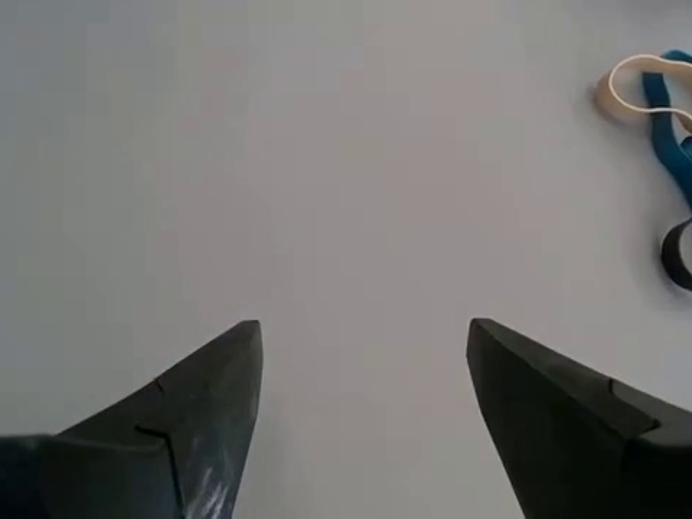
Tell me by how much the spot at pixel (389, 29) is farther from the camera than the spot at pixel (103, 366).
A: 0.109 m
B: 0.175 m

A

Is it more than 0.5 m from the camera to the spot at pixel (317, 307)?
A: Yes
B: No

B

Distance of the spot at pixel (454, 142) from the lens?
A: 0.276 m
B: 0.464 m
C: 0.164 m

A

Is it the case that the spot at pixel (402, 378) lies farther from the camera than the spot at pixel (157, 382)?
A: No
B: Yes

B

